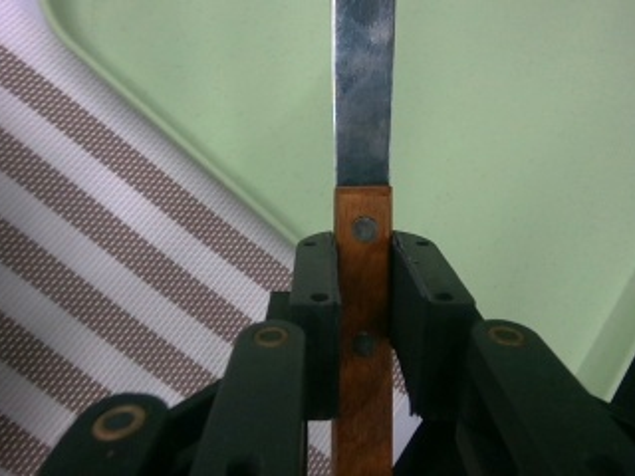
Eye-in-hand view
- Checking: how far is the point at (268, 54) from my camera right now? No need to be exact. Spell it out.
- eighteen centimetres
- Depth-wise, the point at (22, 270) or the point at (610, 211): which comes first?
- the point at (22, 270)
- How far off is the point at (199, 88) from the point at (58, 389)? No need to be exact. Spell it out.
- twelve centimetres
